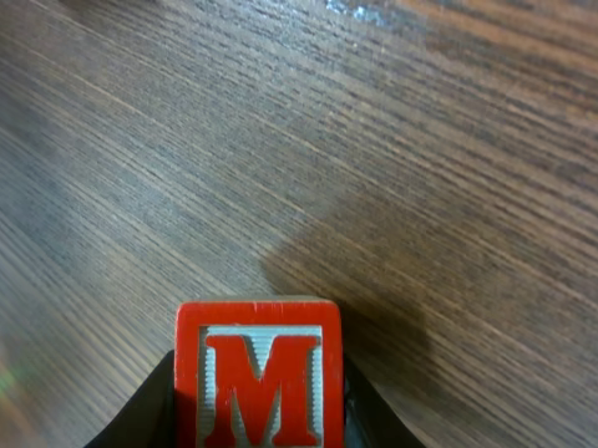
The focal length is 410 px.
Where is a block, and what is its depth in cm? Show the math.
Location: (259, 375)
Opposite edges: (174, 374), (341, 373)
Apparent span = √((341 - 174)² + (374 - 373)²) = 167 px
Real span ≈ 3.0 cm
Depth = focal length × real span / apparent span = 410 × 3.0 / 167 = 7.4 cm
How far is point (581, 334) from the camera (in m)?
0.073
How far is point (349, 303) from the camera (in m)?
0.096
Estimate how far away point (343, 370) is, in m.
0.074
